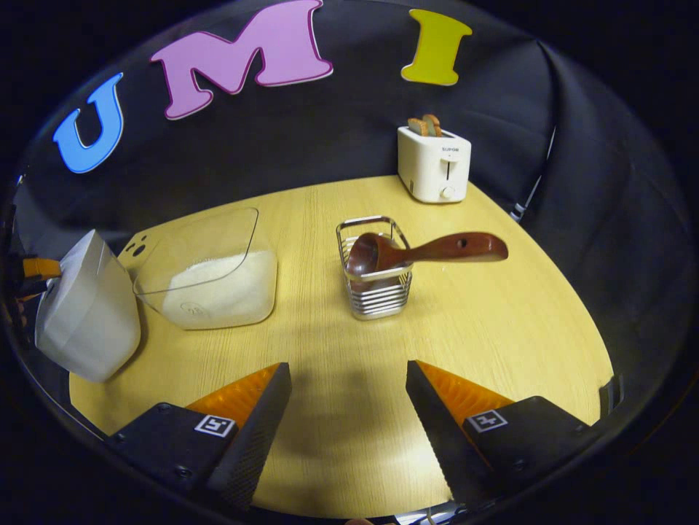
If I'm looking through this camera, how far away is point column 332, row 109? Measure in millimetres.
Around 418mm
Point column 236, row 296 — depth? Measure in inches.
Around 9.9in
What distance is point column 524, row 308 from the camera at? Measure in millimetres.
Around 277mm
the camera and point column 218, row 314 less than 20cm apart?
No
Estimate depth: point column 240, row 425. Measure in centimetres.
Around 6.8cm
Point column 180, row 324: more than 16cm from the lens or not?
Yes
